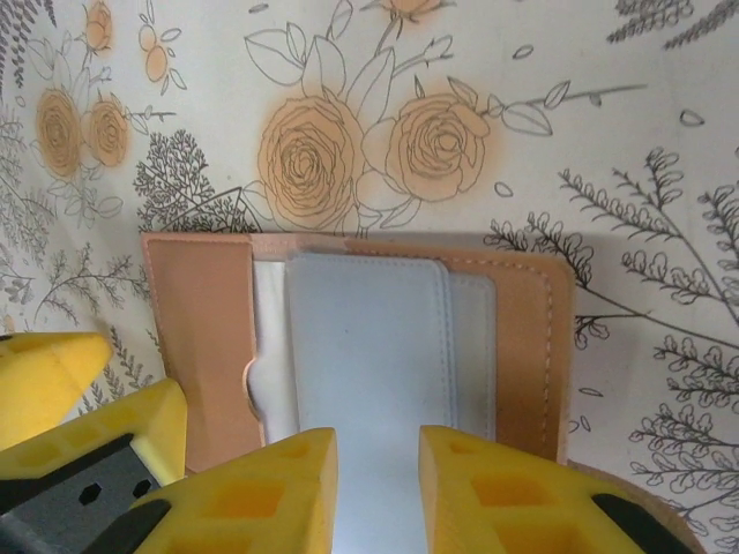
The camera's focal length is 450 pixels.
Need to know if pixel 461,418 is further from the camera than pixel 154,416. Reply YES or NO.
NO

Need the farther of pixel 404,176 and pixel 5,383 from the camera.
Pixel 5,383

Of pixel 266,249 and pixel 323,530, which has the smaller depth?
Pixel 323,530

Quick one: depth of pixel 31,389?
18.5 cm

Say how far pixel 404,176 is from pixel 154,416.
11.7 cm

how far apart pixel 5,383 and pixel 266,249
13.1 cm

